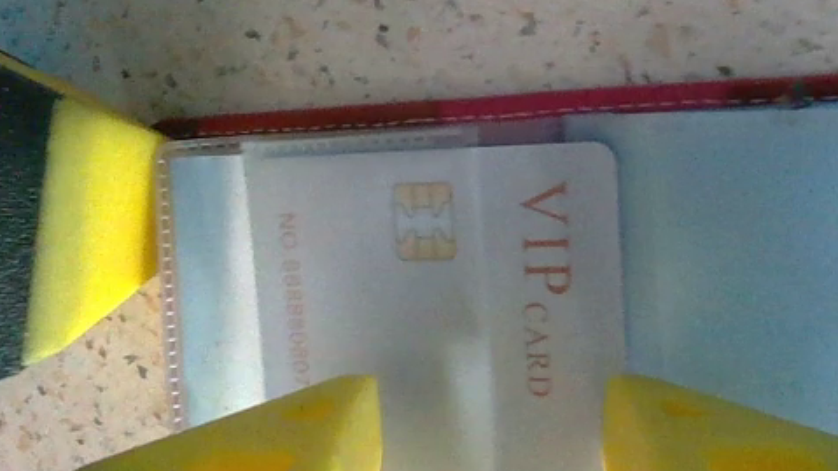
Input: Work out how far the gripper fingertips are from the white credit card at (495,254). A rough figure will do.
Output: My estimate: 0.02 m.
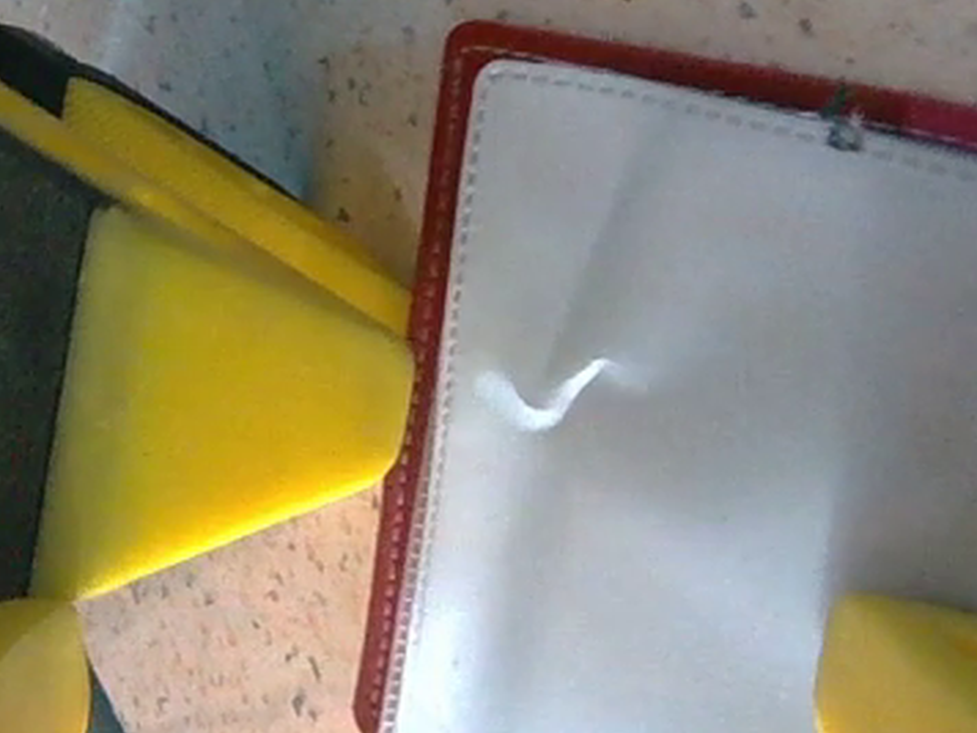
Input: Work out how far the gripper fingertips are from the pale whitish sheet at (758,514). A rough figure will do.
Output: My estimate: 0.04 m.
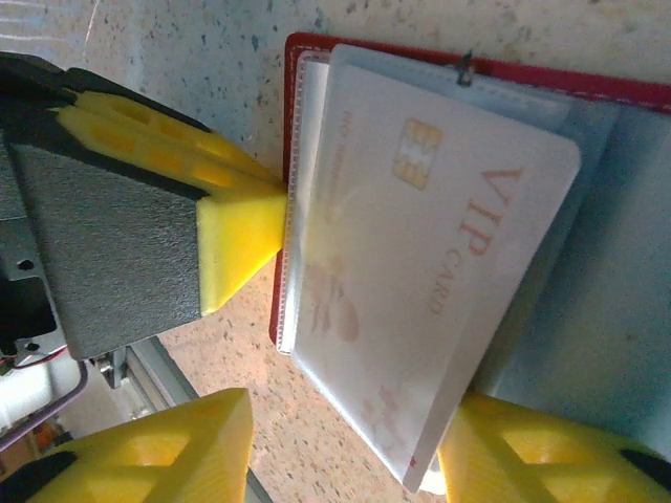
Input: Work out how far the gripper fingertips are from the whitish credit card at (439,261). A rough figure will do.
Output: My estimate: 0.04 m.
